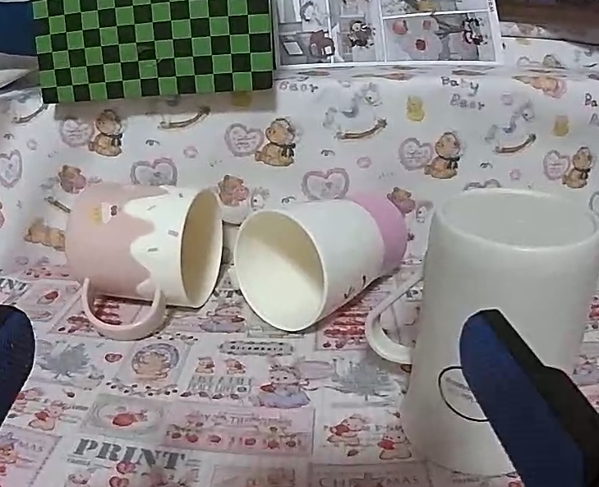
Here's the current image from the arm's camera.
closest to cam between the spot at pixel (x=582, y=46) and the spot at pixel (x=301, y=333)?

Between the spot at pixel (x=582, y=46) and the spot at pixel (x=301, y=333), the one more in the foreground is the spot at pixel (x=301, y=333).

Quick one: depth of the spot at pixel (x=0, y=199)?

The picture puts the spot at pixel (x=0, y=199) at a depth of 37.4 centimeters.

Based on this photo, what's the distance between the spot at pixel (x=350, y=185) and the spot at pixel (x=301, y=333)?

The spot at pixel (x=350, y=185) and the spot at pixel (x=301, y=333) sit about 12.9 centimeters from each other.

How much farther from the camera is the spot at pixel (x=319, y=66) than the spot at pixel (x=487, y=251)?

The depth gap between the spot at pixel (x=487, y=251) and the farther spot at pixel (x=319, y=66) is 25.2 centimeters.

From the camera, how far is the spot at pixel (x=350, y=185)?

Along the camera's viewing axis, the spot at pixel (x=350, y=185) is 39.0 centimeters out.

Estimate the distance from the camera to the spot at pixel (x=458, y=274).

The spot at pixel (x=458, y=274) appears at a camera distance of 18.3 centimeters.

